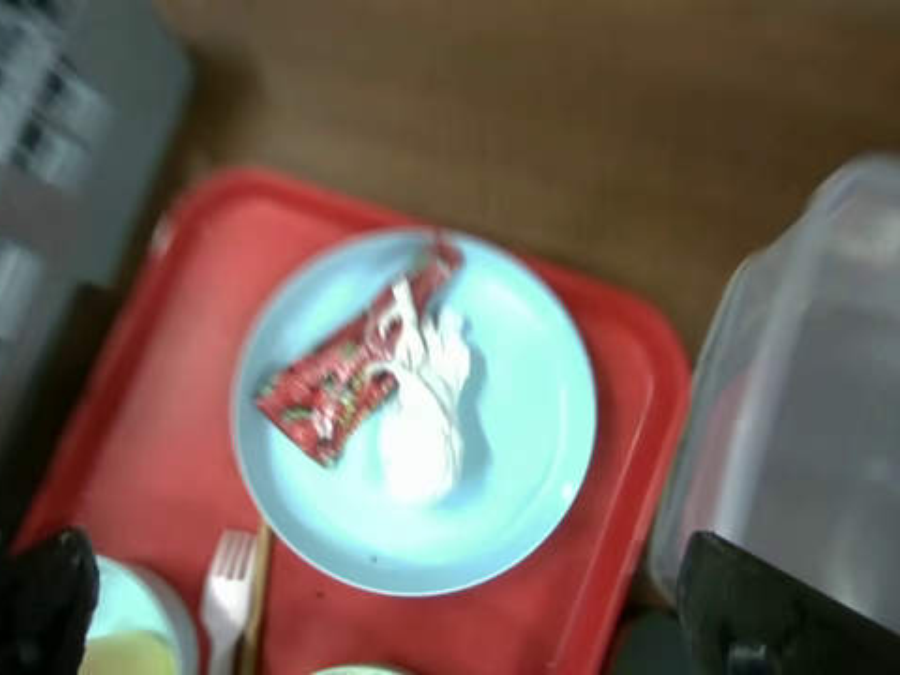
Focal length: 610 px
To line the hand up with the wooden stick, how far left or right, and how far up or down? Measure in inches. Tell me briefly. 2.8 inches left and 8.0 inches down should do it.
The plate @ (x=398, y=550) — how far ahead of the fingertips along the approach axis? Measure in inches. Tell me briefly. 6.6 inches in the pointing direction.
Moving forward 3 inches along where it's aimed, does the hand stay short of the wooden stick? (yes/no) yes
How far left/right must the TCP travel to sit in line with the plate @ (x=398, y=550)? Measure in inches. Tell me briefly. Something like 0.2 inches right.
